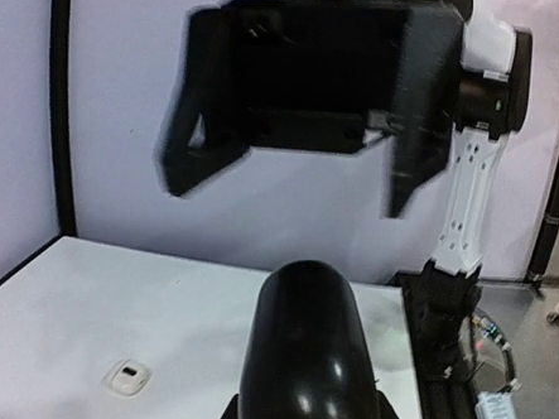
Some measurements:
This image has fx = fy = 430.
From the camera's viewpoint, the farther of the point at column 293, row 28 and the point at column 408, row 288 is the point at column 408, row 288.
Seen from the camera, the point at column 486, row 95 lies at a depth of 43.9 cm.
The point at column 85, row 246 lies at roughly 84.7 cm from the camera.
The camera is separated from the point at column 406, row 326 by 68.0 cm.
The camera is separated from the point at column 390, row 319 by 69.4 cm.
